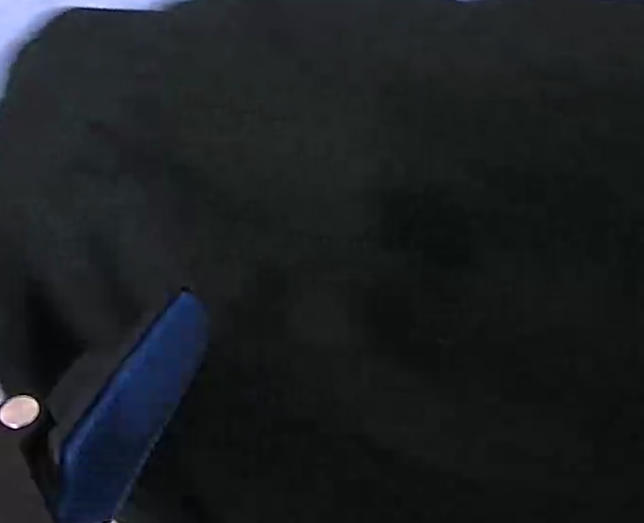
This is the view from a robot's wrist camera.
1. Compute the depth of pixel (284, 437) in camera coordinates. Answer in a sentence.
That's 146 mm.
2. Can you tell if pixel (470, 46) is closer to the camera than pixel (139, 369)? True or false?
False.
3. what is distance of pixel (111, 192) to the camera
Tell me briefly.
Somewhere near 162 mm.
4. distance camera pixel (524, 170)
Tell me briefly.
Somewhere near 148 mm.
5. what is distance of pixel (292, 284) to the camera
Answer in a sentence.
It's 155 mm away.
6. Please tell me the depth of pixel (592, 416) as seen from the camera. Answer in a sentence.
Pixel (592, 416) sits about 135 mm away.
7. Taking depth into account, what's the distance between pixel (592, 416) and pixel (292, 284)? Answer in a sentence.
It's about 84 mm.
